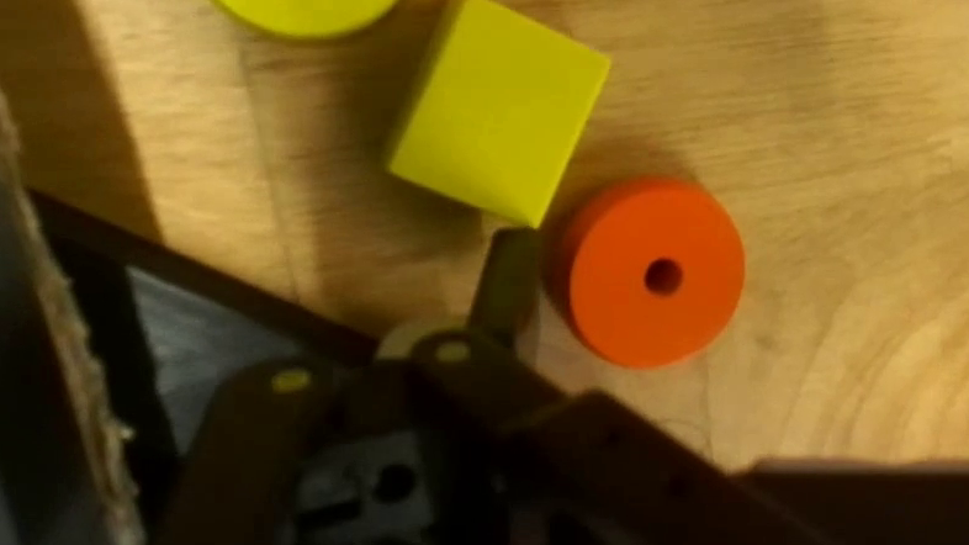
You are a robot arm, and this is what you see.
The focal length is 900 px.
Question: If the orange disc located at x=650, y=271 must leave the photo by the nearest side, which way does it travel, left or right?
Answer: right

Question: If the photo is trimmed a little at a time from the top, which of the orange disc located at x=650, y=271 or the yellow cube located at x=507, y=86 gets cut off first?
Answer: the yellow cube

